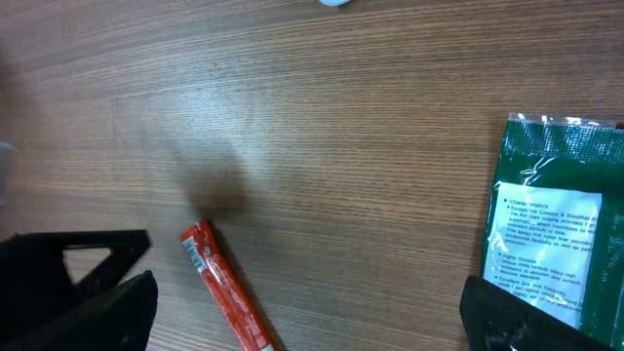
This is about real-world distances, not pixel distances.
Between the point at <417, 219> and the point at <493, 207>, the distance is 0.049 meters.
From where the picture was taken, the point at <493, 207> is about 0.208 meters away.
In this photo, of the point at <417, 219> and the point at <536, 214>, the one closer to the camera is the point at <536, 214>.
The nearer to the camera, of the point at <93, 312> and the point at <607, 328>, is the point at <93, 312>.
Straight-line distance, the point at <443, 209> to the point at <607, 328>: 0.109 meters.
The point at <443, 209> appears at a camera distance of 0.222 meters.
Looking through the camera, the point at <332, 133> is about 0.245 meters away.
